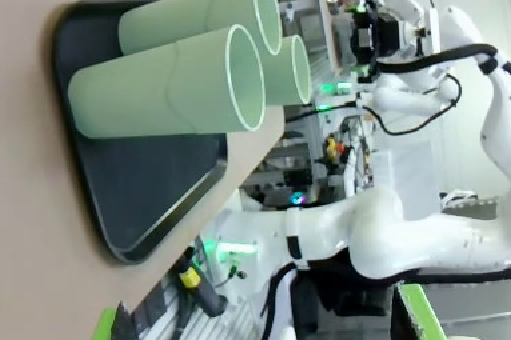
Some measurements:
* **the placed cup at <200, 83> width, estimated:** 2.7 in
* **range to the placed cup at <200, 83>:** 14.0 in
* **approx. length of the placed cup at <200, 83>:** 6.8 in
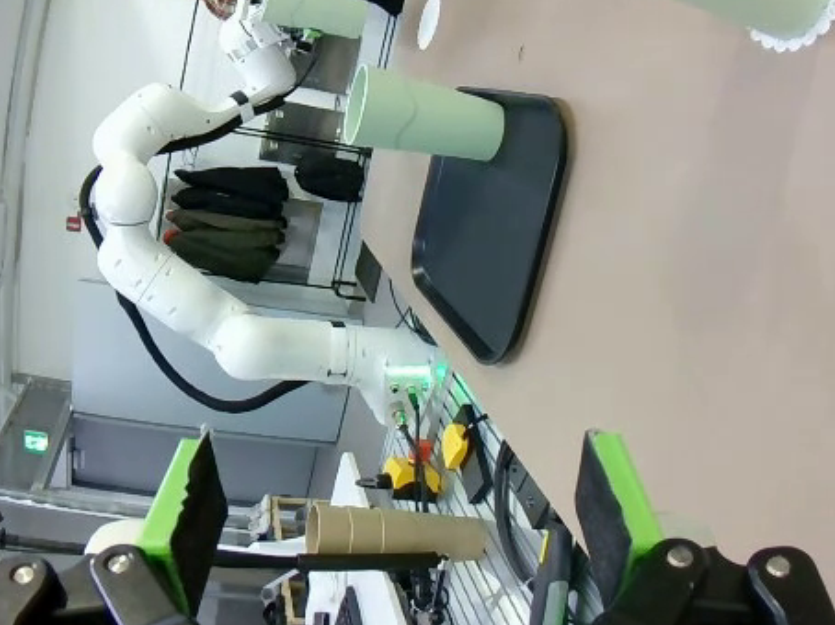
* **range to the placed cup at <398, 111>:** 25.6 in
